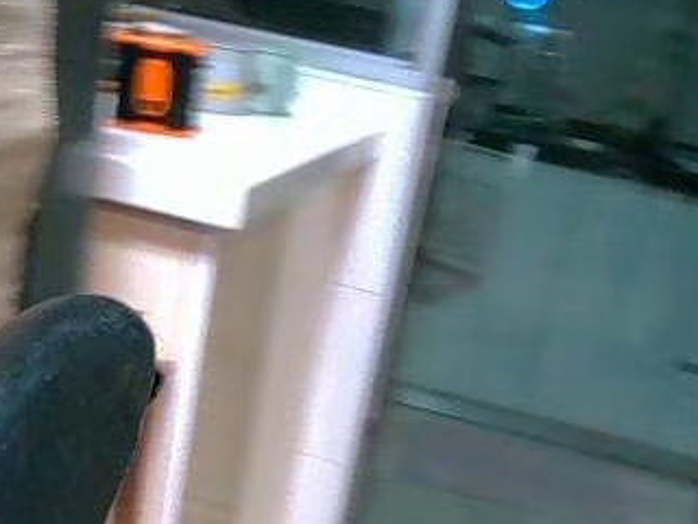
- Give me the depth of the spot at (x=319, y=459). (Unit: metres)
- around 1.164 metres
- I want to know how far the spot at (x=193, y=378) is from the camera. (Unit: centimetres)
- around 72.5 centimetres
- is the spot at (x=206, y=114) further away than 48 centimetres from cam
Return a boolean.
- true
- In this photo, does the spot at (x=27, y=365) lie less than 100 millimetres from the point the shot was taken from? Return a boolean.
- true
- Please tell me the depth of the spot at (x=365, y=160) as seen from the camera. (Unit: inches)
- around 42.0 inches
